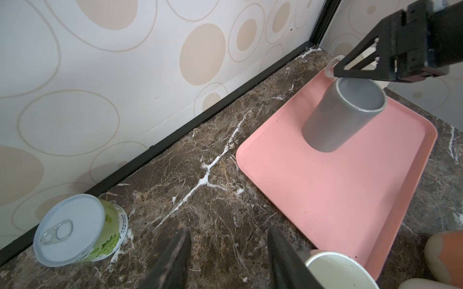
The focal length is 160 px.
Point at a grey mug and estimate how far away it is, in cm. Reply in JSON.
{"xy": [335, 110], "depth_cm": 25.3}
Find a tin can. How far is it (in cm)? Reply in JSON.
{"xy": [81, 232], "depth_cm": 19.7}
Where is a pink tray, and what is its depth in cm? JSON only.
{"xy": [343, 194], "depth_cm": 28.7}
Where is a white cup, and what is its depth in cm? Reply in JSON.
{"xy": [338, 273], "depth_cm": 18.1}
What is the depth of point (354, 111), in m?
0.23
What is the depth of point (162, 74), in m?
0.27
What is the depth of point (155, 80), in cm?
26.7
